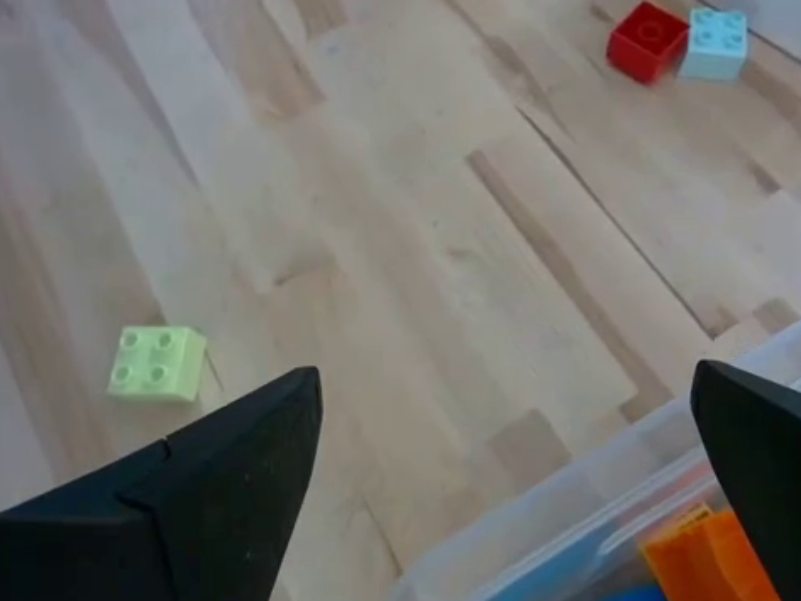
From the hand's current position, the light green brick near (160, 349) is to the left.
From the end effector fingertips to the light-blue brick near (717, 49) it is 28 cm.
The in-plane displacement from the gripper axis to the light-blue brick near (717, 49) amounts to 13 cm to the right and 8 cm up.
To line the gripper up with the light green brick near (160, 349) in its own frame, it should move 15 cm to the left and 5 cm down.
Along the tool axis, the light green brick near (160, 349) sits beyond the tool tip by 13 cm.
